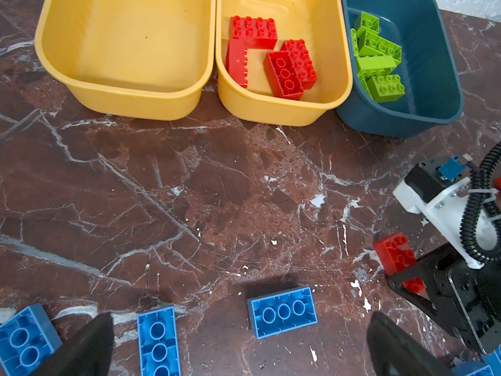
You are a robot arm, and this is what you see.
A hand reaching in from which edge of the photo is less likely to knock the blue lego at [23, 341], left or right?
=> right
Quick one, camera's view: which side of the red lego at [283, 79] is closer to the gripper, right or left?
=> left
Cropping away the half of the image with the blue lego at [23, 341], which half would be kept, left or right?
=> right
Rejecting the object shown higher in the frame, which of the red lego at [283, 79] or the blue lego at [23, 341] would be chosen?
=> the blue lego
Would the test x < width / 2 evaluate to true for the outer yellow tub at [125, 31]?
=> yes
If the camera's far clipping plane were pulled steadily inward, which of the blue lego at [23, 341] or the red lego at [283, 79] would get clipped first?
=> the red lego
